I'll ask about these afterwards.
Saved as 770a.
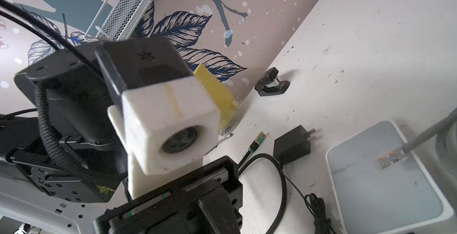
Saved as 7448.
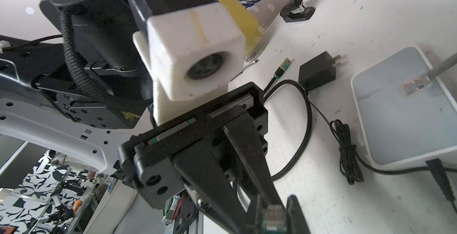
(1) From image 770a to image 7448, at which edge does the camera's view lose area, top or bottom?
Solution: top
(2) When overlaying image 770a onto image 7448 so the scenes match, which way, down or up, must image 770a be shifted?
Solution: up
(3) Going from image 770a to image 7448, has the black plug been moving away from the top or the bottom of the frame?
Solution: the bottom
